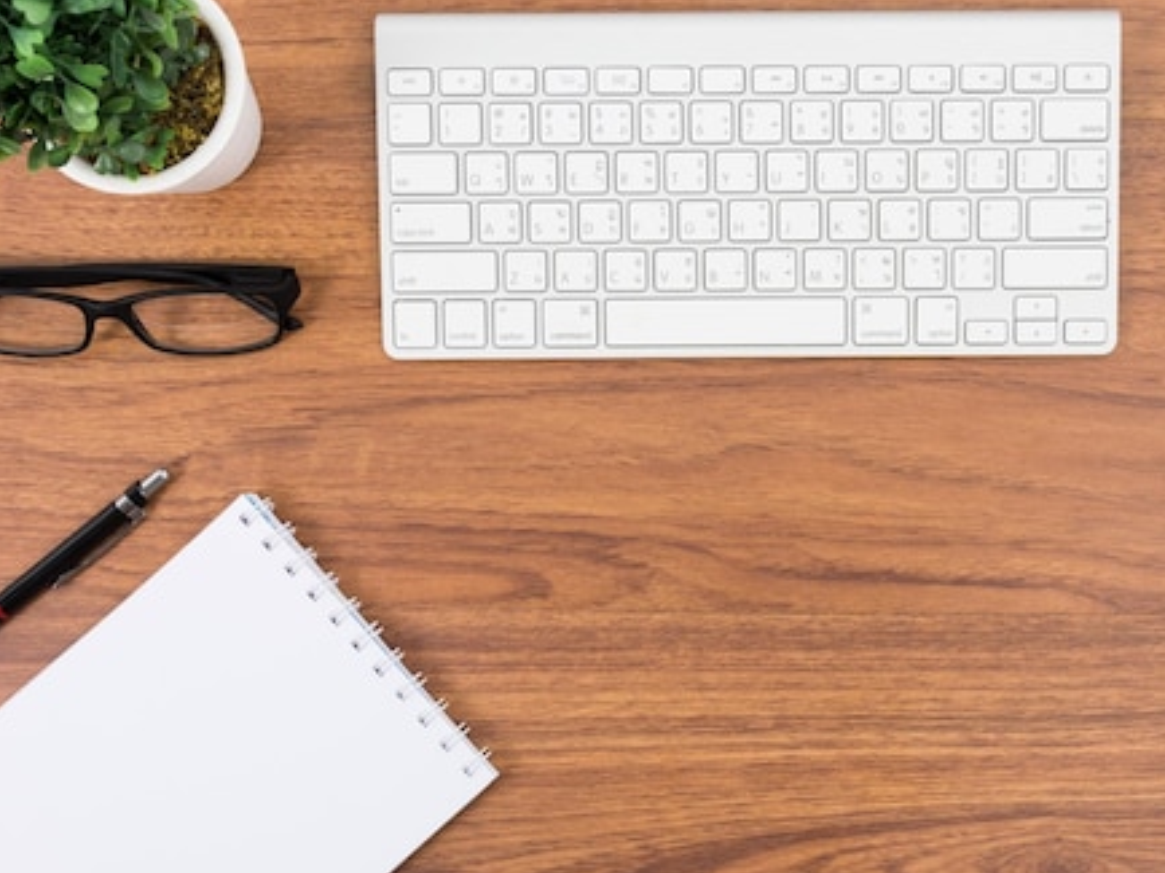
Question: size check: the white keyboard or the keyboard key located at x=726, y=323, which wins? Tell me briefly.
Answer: The white keyboard, I'd say.

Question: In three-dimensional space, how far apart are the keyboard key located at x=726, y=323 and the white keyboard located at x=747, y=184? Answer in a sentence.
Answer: The distance is about 5.4 cm.

